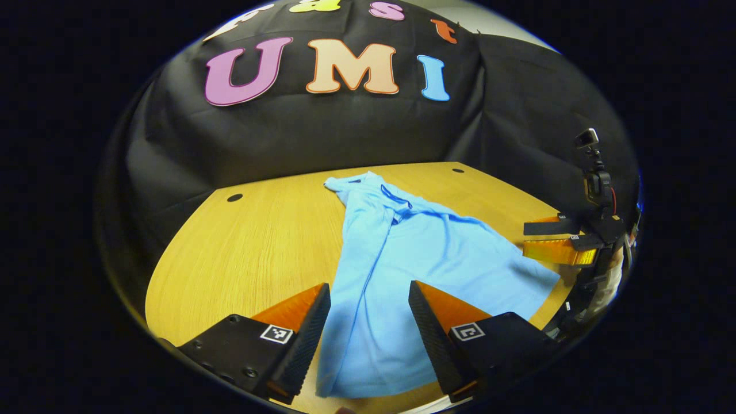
* **the blue shirt seen at x=402, y=259 depth value:** 259 mm
* **Euclidean distance the point at x=470, y=238 to the blue shirt seen at x=402, y=259:** 138 mm
* **nearer item, the point at x=345, y=160 vs the wooden counter seen at x=246, y=241:** The wooden counter seen at x=246, y=241
* **sensor-to-point at x=470, y=238 distance:** 291 mm
